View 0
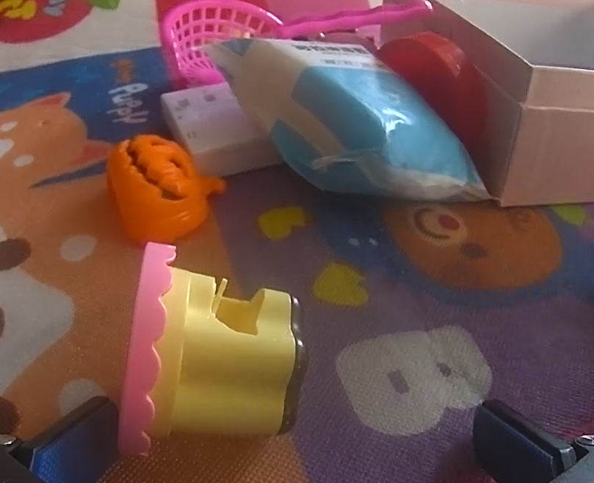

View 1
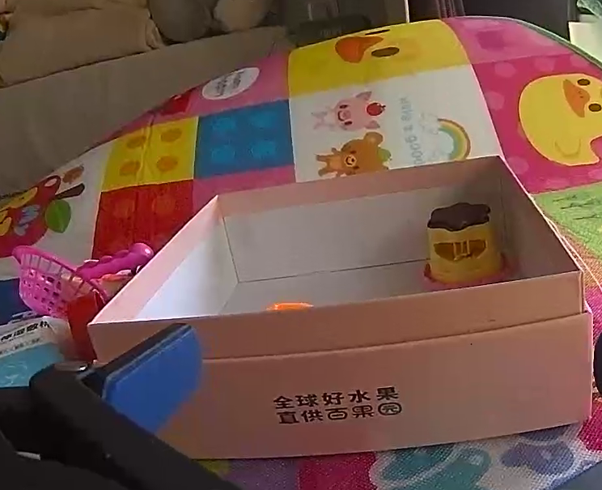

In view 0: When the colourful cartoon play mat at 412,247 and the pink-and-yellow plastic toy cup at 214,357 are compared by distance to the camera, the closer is the pink-and-yellow plastic toy cup.
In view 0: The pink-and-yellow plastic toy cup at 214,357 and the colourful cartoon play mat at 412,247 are 11.6cm apart.
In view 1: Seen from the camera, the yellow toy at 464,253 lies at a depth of 34.4cm.
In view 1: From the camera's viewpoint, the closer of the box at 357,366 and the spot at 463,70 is the box at 357,366.
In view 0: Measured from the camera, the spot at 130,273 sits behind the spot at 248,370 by 7.8cm.
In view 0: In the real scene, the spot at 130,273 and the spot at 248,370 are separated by 9.5cm, point to point.
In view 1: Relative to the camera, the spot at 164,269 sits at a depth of 30.7cm.
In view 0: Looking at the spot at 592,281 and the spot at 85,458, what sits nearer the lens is the spot at 85,458.
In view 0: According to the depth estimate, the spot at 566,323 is 18.2cm from the camera.
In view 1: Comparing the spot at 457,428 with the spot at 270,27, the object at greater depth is the spot at 270,27.
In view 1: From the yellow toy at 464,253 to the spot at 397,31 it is 43.7cm.
